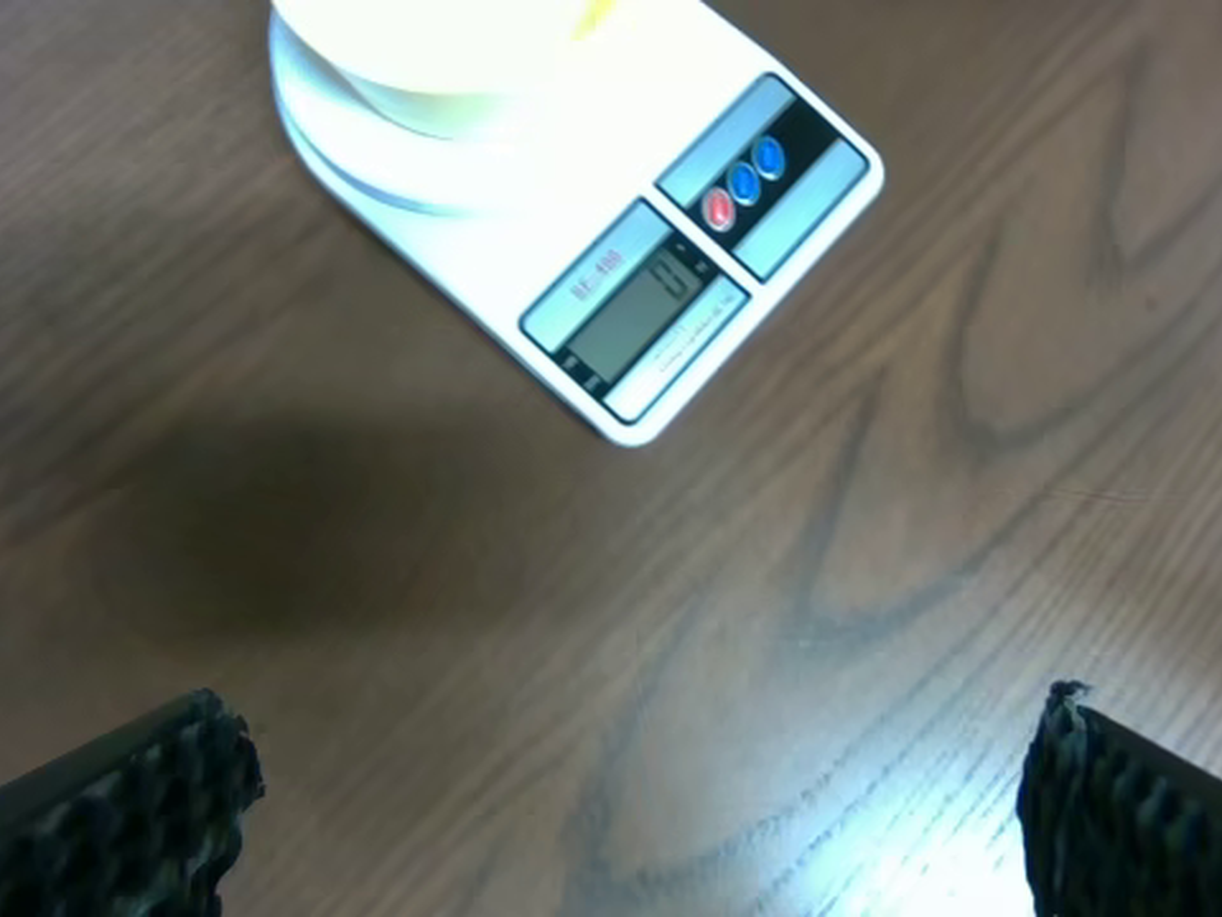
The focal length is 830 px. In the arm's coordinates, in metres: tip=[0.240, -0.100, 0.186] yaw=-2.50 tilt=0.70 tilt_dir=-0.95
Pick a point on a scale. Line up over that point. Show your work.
Scale: at (617, 225)
Going straight down, the gripper lands at: (627, 697)
Gap right in the image ≈ -0.007 m
Gap up in the image ≈ 0.163 m
Image right, in the arm's axes = (cos(yaw), sin(yaw)) = (cos(-2.50), sin(-2.50)) = (-0.801, -0.598)
Image up, in the arm's axes = (-sin(yaw), cos(yaw)) = (0.598, -0.801)
Move = gap right × image right + gap up × image up = -0.007 × (-0.801, -0.598) + 0.163 × (0.598, -0.801) = (0.103, -0.126) m
New position = tip + move = (0.240, -0.100) + (0.103, -0.126) = (0.343, -0.226) m
Distance to move = √(0.103² + (-0.126)²) = 0.163 m
Already lined up (within 0.02 m)? 0.163 ≥ 0.02, so no
